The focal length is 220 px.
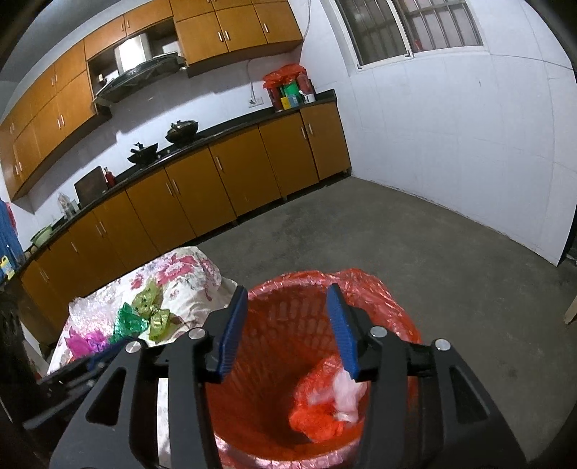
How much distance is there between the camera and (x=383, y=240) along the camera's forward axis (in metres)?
1.146

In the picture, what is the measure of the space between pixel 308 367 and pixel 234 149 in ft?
5.173

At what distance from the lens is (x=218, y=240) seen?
1.735 meters

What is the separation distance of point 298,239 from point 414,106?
1.147 metres

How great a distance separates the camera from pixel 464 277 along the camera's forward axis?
732 mm

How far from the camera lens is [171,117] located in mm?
1730

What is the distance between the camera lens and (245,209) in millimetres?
1813

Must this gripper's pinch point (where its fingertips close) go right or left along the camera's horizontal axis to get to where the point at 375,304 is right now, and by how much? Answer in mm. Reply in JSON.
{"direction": "right", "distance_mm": 110}

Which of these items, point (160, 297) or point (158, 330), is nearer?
point (158, 330)

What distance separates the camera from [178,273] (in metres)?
0.463

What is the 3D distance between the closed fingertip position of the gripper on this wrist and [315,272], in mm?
215

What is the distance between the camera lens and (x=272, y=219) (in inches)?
69.08

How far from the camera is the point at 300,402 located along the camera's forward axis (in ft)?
1.105

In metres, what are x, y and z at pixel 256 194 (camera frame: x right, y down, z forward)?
(-0.256, -0.325, 1.802)

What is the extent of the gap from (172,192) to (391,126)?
1687 millimetres

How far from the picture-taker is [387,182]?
163.6 centimetres

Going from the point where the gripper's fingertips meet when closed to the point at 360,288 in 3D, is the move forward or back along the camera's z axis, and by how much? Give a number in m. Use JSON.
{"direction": "forward", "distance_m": 0.160}

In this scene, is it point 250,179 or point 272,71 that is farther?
point 272,71

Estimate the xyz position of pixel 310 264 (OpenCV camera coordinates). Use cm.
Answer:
(11.7, 16.1, 117.0)

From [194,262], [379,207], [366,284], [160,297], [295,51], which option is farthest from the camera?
[295,51]

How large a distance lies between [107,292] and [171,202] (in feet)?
3.982

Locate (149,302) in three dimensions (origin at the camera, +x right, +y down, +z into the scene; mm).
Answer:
(-273, 133, 361)

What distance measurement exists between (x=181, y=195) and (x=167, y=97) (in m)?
1.092

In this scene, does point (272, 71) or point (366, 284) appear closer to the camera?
point (366, 284)

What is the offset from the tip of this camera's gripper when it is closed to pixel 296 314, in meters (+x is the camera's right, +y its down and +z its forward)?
(0.013, 0.098, 0.228)

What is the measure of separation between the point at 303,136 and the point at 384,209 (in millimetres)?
900

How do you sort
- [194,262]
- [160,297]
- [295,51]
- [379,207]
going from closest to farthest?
1. [160,297]
2. [194,262]
3. [379,207]
4. [295,51]
